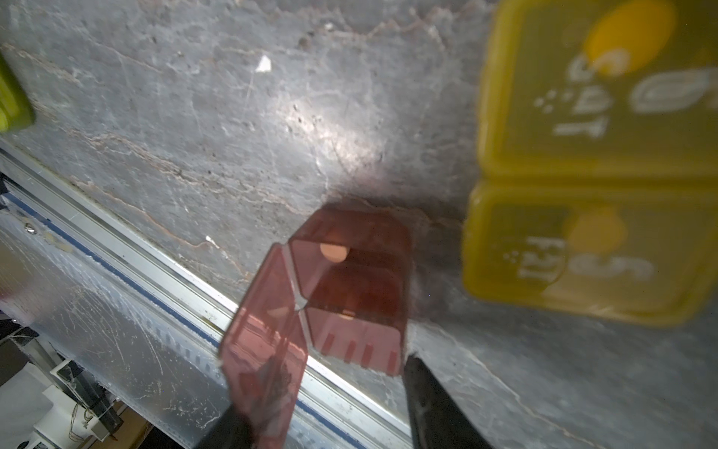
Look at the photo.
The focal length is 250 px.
The gripper is lined up with the amber box seen at x=582, y=233 once it moves 4.5 cm to the right and 6.5 cm up.
The lateral shift required before the jaws line up with the metal rail seen at x=165, y=275 is 12.8 cm to the left.
The metal rail seen at x=165, y=275 lies at roughly 17.6 cm from the camera.
